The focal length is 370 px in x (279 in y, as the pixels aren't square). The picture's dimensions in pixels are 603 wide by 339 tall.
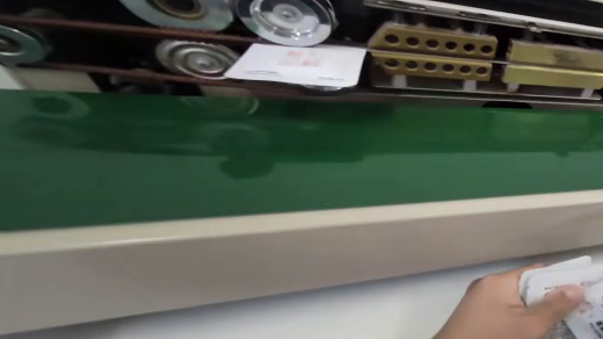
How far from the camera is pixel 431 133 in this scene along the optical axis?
1.262 ft

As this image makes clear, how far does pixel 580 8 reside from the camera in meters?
0.282

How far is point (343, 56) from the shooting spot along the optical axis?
29.9cm

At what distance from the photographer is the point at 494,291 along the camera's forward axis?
0.243 m

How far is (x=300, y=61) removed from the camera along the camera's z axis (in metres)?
0.289

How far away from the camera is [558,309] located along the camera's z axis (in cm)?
21.8

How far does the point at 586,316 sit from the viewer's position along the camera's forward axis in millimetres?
227

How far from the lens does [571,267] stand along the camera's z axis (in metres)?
0.238

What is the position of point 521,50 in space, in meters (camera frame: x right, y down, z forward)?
(0.149, -0.133, 0.281)

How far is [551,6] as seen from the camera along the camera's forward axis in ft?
0.977
